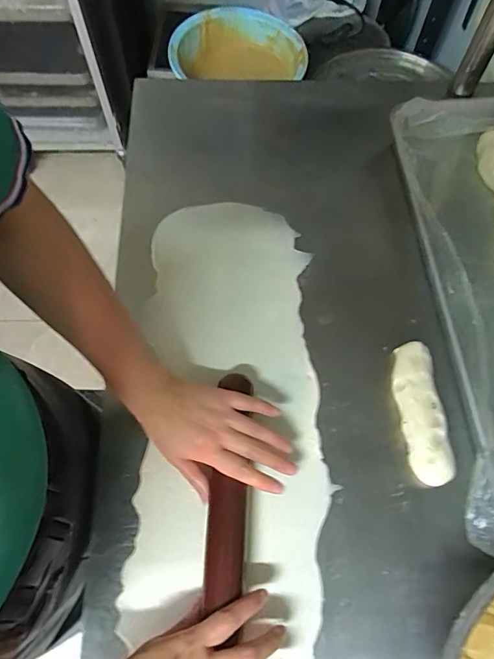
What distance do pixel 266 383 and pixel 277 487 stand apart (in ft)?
0.421

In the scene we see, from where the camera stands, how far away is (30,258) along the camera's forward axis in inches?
14.31

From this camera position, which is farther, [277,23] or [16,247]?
[277,23]

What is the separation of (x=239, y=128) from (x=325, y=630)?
2.319 ft

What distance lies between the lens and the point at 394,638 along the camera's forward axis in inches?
15.69

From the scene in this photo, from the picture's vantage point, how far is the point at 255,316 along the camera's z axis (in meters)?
0.550

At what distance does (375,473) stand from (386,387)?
101 mm

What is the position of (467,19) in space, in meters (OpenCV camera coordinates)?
(0.579, -0.802, 1.212)

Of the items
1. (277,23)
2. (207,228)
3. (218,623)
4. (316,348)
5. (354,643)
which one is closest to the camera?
(218,623)

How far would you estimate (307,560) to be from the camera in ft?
1.412

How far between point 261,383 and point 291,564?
0.197 metres

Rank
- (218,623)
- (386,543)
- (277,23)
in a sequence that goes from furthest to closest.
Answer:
(277,23)
(386,543)
(218,623)

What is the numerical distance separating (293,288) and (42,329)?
309mm

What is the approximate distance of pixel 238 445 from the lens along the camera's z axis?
426 mm

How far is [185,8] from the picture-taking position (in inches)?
71.82

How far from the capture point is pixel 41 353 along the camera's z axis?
1.719 feet

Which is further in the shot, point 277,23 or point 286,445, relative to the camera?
point 277,23

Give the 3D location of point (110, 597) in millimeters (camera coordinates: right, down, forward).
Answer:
(-136, 268, 415)

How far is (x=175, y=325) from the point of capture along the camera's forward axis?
0.537m

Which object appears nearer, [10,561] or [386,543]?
[10,561]

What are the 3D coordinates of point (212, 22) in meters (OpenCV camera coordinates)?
(-0.101, -0.899, 1.380)

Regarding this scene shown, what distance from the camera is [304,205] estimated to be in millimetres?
730

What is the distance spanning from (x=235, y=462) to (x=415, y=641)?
0.808ft
